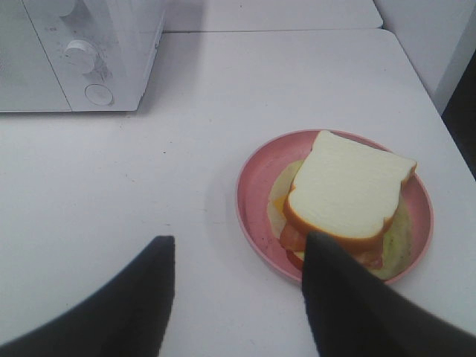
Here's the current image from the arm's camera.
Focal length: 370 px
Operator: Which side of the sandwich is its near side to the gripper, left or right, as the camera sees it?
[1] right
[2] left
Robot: 2
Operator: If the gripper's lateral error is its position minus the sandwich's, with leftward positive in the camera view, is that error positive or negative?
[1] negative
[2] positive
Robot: 2
